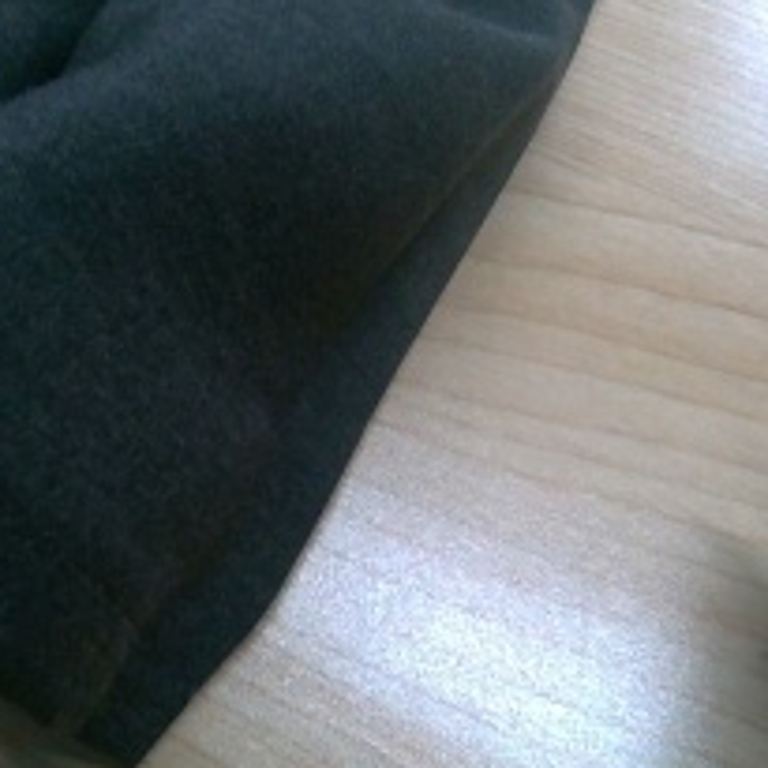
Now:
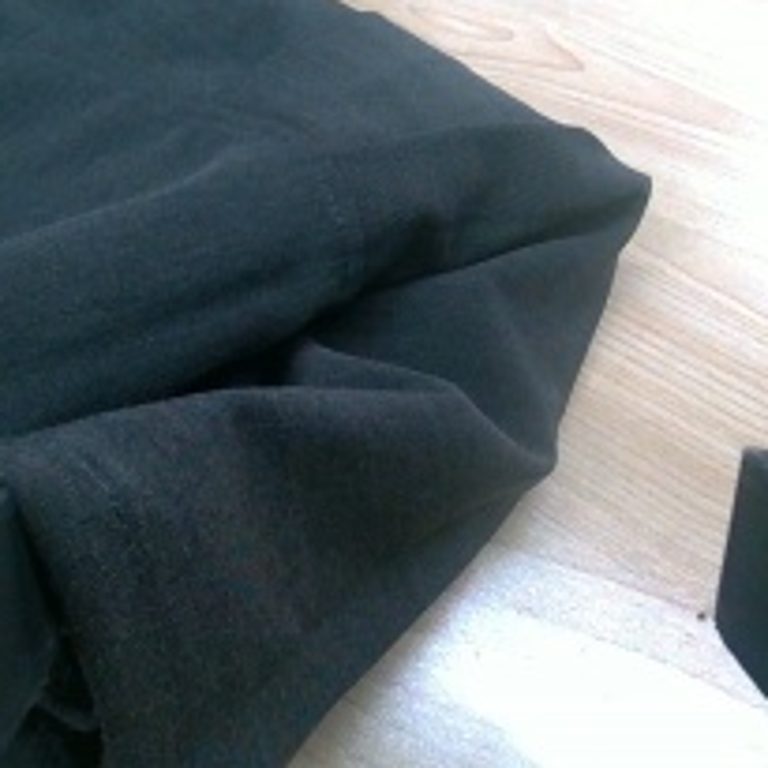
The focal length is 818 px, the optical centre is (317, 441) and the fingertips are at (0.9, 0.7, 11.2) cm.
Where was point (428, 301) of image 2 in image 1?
out of view
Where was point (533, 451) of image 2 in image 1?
[536, 33]
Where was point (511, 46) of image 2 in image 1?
out of view
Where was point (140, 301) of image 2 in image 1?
out of view
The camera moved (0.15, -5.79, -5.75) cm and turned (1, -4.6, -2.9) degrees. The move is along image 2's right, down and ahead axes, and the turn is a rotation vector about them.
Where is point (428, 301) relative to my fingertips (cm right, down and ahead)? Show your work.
In image 1: out of view, so can't triangulate
Estimated depth ≈ 17.6 cm
Right of the camera = (x − centre x) × depth ÷ focal length = (428 − 317) × 17.6 ÷ 818 = 2.4 cm
Down from the camera = (y − centre y) × depth ÷ focal length = (301 − 441) × 17.6 ÷ 818 = -3.0 cm
Offset = (right, down, depth) − fingertips = (2.4, -3.0, 17.6) − (0.9, 0.7, 11.2) = (1.5, -3.7, 6.4) cm
Between the fingers? no
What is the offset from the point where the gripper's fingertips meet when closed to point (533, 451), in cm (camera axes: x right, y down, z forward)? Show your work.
In image 1: (536, 33)
Lens distortion: small
With the camera's turn undone = (536, 33) rotated by (-1, 4.6, 2.9) degrees = (626, 54)
Shift in y = 54 − 451 = -397 px
Pixels from centre = 54 − 441 = -387 px
Depth = (focal length × move down − pixels from centre × move ahead) ÷ shift = (818 × (-5.79) − (-387) × (-5.75)) ÷ (-397) = (-4736.22 − 2225.25) ÷ (-397) = -6961.47 ÷ (-397) = 17.5 cm
Right of the camera = (x − centre x) × depth ÷ focal length = (533 − 317) × 17.5 ÷ 818 = 4.6 cm
Down from the camera = (y − centre y) × depth ÷ focal length = (451 − 441) × 17.5 ÷ 818 = 0.2 cm
Offset = (right, down, depth) − fingertips = (4.6, 0.2, 17.5) − (0.9, 0.7, 11.2) = (3.7, -0.5, 6.3) cm
Between the fingers? no
